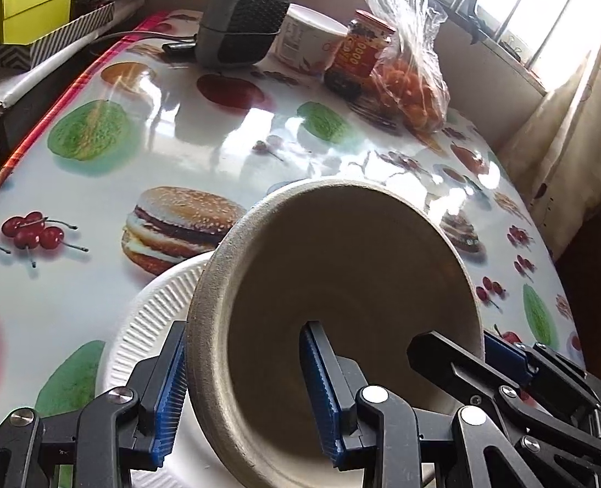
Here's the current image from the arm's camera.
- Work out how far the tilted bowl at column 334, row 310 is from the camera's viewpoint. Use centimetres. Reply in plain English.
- Estimated at 16.0 centimeters.
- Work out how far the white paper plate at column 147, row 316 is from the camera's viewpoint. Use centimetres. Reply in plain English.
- Estimated at 16.1 centimeters.
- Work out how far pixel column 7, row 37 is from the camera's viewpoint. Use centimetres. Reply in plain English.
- Estimated at 22.8 centimeters.
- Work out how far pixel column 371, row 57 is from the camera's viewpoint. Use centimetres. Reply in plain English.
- Estimated at 42.8 centimeters.
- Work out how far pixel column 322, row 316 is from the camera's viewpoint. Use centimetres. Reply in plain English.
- Estimated at 15.7 centimeters.
